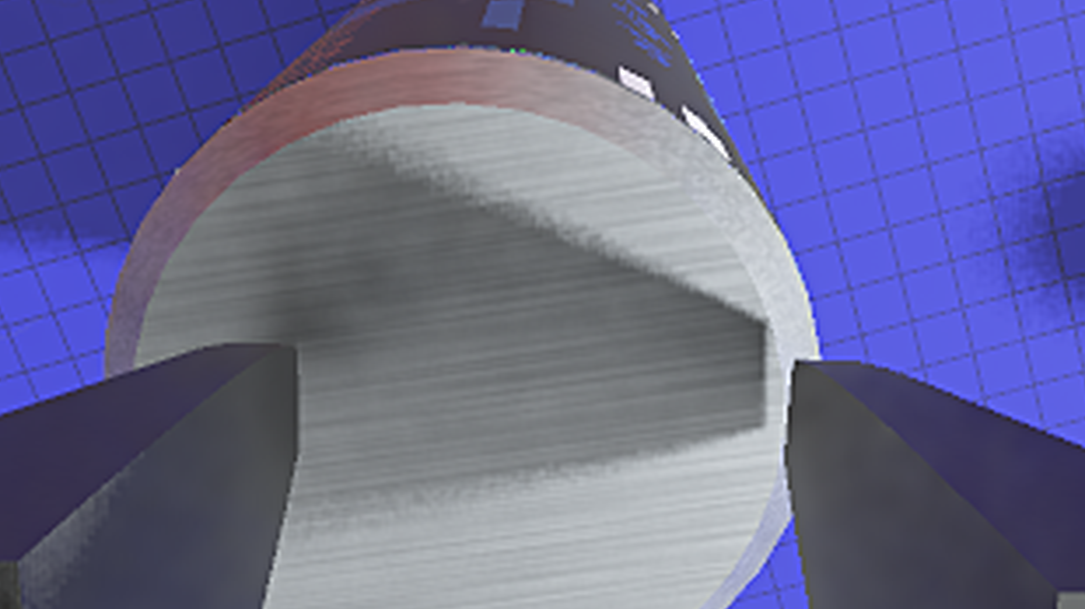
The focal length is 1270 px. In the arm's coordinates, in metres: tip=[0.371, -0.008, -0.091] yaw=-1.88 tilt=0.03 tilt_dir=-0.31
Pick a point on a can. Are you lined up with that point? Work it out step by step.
Can: pixel (491, 330)
Spot straight below the gripper: (544, 375)
Gap right in the picture ≈ -0.004 m
Gap up in the picture ≈ 0.004 m
Picture right, in the arm's axes = (cos(yaw), sin(yaw)) = (cos(-1.88), sin(-1.88)) = (-0.304, -0.953)
Picture up, in the arm's axes = (-sin(yaw), cos(yaw)) = (0.953, -0.304)
Move = gap right · picture right + gap up · picture up = -0.004 · (-0.304, -0.953) + 0.004 · (0.953, -0.304) = (0.005, 0.003) m
Target = tip + move = (0.371, -0.008) + (0.005, 0.003) = (0.376, -0.005) m
Distance to move = √(0.005² + 0.003²) = 0.006 m
Lined up (within 0.02 m)? 0.006 < 0.02, so yes
